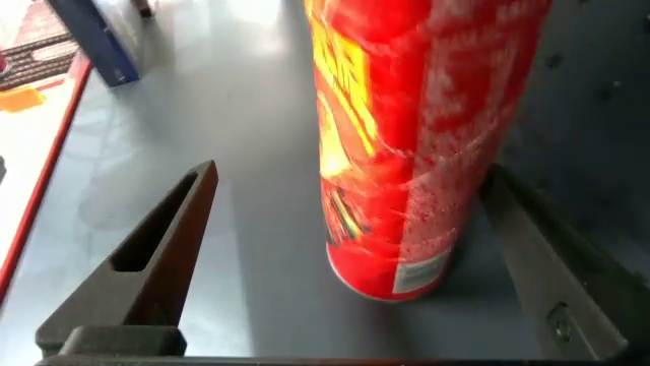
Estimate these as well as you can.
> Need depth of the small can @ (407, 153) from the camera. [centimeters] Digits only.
9.1
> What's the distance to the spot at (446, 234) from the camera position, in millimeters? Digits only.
126
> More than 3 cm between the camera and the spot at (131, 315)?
yes
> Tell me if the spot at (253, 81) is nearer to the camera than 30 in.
yes
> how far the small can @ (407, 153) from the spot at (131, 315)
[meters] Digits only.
0.075
